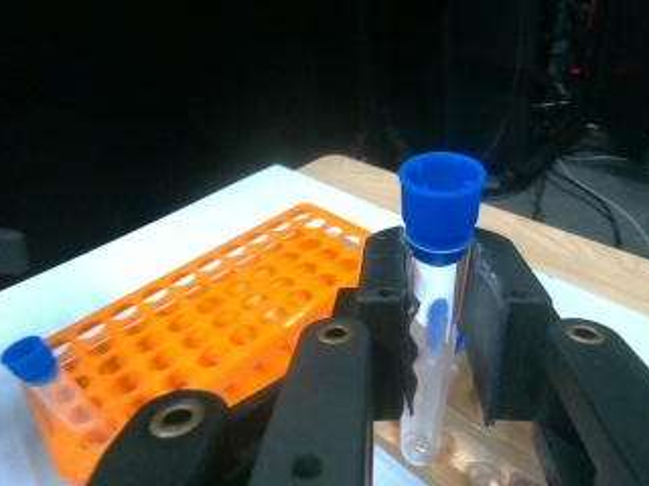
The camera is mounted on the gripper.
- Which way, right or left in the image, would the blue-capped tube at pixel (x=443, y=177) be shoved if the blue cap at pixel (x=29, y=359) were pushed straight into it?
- right
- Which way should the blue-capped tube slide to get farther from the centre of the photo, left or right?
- right
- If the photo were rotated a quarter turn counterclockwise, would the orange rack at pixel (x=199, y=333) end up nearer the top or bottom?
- bottom
